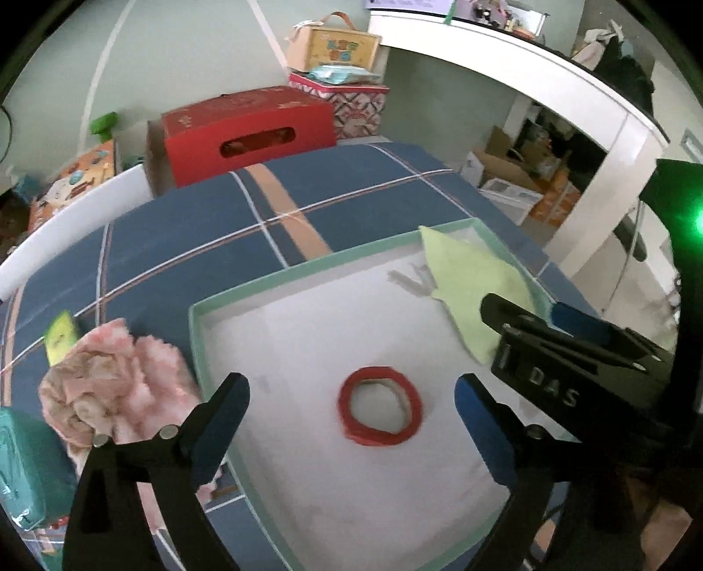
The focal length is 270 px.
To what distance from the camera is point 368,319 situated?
0.215 meters

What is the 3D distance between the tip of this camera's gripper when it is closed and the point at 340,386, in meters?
0.059

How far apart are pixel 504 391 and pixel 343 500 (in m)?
0.155

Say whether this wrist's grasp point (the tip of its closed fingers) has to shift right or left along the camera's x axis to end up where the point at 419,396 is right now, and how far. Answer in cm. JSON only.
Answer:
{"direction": "right", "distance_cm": 4.7}

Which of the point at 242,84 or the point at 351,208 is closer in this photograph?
the point at 351,208

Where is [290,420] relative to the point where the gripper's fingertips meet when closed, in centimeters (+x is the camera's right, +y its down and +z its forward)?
(-4.0, 4.5, 3.5)

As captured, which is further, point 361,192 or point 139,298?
point 361,192

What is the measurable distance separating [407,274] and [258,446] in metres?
0.189

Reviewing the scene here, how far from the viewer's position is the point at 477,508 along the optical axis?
139 millimetres

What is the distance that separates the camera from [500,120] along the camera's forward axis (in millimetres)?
1142

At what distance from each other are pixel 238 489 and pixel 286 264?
18.9 cm

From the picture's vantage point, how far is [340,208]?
0.958 ft

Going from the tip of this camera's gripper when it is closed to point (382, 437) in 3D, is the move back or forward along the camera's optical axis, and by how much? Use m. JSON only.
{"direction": "forward", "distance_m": 0.022}

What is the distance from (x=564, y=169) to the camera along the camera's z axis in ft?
3.969

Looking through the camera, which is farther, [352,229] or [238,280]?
[352,229]

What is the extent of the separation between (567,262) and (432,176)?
315mm

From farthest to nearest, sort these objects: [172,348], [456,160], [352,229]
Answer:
[456,160], [352,229], [172,348]

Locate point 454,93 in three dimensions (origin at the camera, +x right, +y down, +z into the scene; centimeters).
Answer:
(45.7, -91.6, 85.8)

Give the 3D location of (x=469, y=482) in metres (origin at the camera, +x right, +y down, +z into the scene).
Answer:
(0.087, 0.133, 0.152)

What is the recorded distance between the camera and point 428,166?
0.385 metres

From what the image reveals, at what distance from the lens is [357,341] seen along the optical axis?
20.4cm

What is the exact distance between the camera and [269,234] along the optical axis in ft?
0.846

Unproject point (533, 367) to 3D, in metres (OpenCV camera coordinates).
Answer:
(0.067, 0.024, 0.080)

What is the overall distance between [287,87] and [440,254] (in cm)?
63.0

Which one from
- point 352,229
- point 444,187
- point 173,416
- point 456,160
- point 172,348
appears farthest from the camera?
point 456,160

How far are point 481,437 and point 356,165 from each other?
1.227 feet

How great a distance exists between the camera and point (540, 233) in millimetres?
1173
